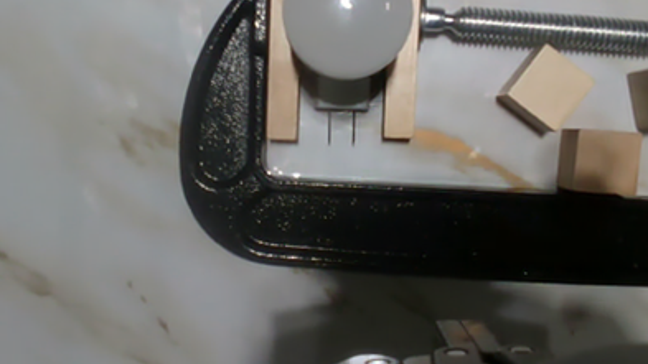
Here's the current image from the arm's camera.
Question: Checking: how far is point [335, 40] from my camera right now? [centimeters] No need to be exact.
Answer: 27 centimeters.

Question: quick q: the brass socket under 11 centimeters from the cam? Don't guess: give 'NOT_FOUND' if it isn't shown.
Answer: NOT_FOUND

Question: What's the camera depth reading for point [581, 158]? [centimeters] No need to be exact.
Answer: 35 centimeters.

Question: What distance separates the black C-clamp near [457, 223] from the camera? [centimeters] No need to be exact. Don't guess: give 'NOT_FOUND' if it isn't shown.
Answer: 37 centimeters.

